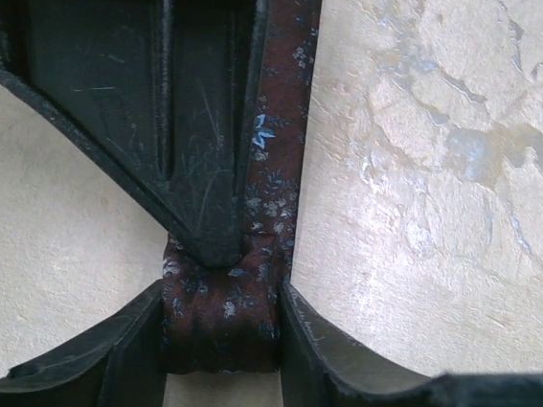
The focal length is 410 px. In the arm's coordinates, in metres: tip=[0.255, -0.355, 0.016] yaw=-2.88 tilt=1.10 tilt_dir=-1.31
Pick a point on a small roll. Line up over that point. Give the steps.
Small roll: at (221, 327)
Spot straight below the gripper: (224, 291)
Gap right in the picture ≈ 0.001 m
Gap up in the picture ≈ -0.013 m
Picture right, in the arm's axes = (cos(yaw), sin(yaw)) = (cos(-2.88), sin(-2.88)) = (-0.966, -0.259)
Picture up, in the arm's axes = (-sin(yaw), cos(yaw)) = (0.259, -0.966)
Move = gap right × picture right + gap up × picture up = 0.001 × (-0.966, -0.259) + (-0.013) × (0.259, -0.966) = (-0.004, 0.012) m
New position = tip + move = (0.255, -0.355) + (-0.004, 0.012) = (0.251, -0.343) m
Length of the move = √((-0.004)² + 0.012²) = 0.013 m
Lined up before moving (within 0.02 m)? 0.013 < 0.02, so yes
